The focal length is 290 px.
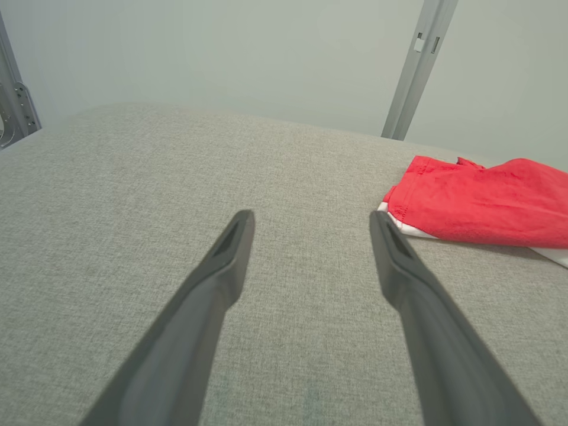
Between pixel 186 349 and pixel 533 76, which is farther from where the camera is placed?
pixel 533 76

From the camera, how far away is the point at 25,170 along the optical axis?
27.6 cm

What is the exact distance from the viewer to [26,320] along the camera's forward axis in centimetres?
17.1

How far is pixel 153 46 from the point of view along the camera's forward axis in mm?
674

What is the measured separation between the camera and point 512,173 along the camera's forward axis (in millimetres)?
271

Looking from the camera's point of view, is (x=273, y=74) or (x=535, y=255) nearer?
(x=535, y=255)

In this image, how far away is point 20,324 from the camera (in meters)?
0.168

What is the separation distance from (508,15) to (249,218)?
0.806 metres

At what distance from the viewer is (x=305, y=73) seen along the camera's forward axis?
0.674m

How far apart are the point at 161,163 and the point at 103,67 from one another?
61.1 centimetres

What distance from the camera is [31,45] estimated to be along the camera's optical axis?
69.8cm

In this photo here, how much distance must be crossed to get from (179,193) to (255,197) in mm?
67

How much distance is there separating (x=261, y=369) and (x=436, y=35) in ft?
2.454

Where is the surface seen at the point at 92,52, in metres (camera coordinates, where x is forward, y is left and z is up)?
(0.695, 0.463, 0.388)

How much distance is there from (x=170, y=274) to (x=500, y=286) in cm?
25.0

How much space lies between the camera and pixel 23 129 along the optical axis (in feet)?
2.753

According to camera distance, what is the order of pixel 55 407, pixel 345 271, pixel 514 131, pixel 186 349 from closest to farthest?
1. pixel 186 349
2. pixel 55 407
3. pixel 345 271
4. pixel 514 131

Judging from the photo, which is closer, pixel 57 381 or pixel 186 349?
pixel 186 349

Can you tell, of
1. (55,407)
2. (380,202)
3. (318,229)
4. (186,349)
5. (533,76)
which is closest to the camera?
(186,349)

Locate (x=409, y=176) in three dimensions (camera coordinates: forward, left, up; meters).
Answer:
(0.301, -0.134, 0.039)

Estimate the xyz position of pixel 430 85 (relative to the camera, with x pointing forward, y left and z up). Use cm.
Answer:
(67.2, -35.9, 31.3)

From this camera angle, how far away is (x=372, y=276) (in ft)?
0.702

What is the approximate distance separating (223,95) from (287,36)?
0.692 feet
